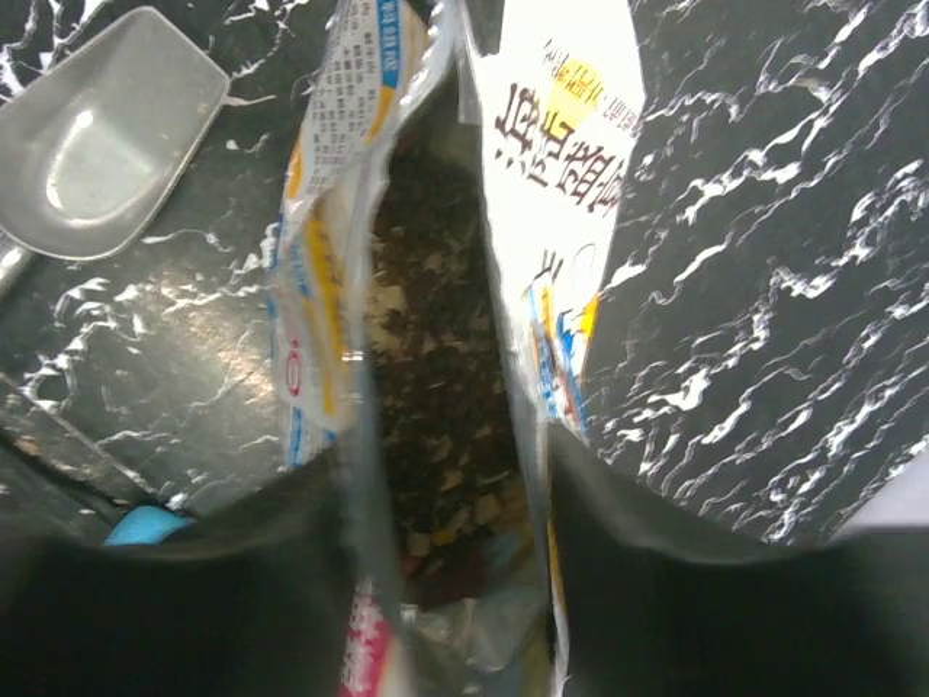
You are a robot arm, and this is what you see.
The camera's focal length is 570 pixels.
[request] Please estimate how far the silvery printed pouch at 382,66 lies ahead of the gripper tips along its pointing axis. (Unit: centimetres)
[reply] approximately 9.8 centimetres
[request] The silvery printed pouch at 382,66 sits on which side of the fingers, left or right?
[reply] left
